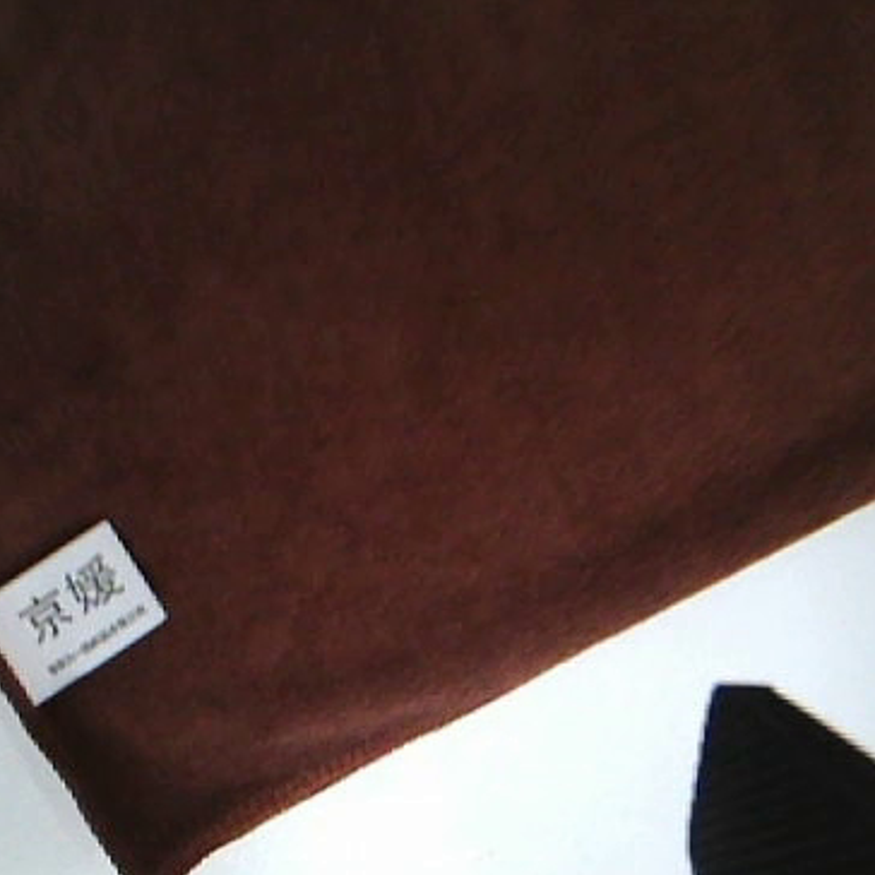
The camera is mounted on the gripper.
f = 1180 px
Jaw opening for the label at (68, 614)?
3.6 cm.
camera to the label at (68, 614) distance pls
27.0 cm.
